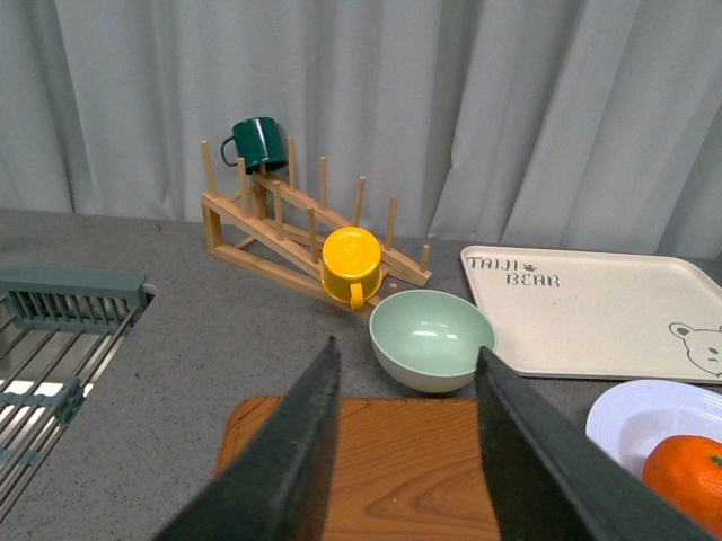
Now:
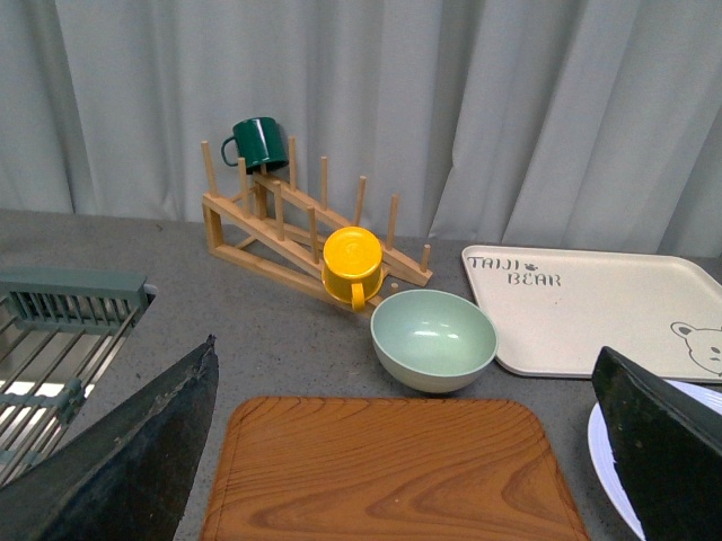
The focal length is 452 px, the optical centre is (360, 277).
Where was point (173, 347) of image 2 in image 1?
[172, 347]
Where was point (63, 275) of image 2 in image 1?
[62, 274]
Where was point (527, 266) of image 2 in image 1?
[526, 267]
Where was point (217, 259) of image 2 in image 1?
[216, 259]
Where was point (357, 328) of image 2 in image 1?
[355, 328]
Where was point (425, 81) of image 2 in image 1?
[425, 82]
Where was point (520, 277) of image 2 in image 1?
[519, 278]
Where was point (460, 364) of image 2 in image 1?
[459, 364]
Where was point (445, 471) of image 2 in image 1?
[443, 471]
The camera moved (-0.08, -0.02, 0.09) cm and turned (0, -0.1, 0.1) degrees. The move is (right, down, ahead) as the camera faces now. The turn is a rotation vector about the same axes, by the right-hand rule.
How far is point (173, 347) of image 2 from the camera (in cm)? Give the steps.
Match in image 1: (172, 347)
Lens distortion: small
Corrected for the turn = (172, 347) rotated by (0, 0.1, -0.1) degrees = (173, 347)
Shift in x = 173 - 173 = 0 px, too small to triangulate
Depth by eye ~ 51.7 cm
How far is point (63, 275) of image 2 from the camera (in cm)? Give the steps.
Match in image 1: (62, 274)
Lens distortion: small
Corrected for the turn = (62, 274) rotated by (0, 0.1, -0.1) degrees = (63, 275)
Shift in x = 63 - 63 = 0 px, too small to triangulate
Depth by eye ~ 60.6 cm
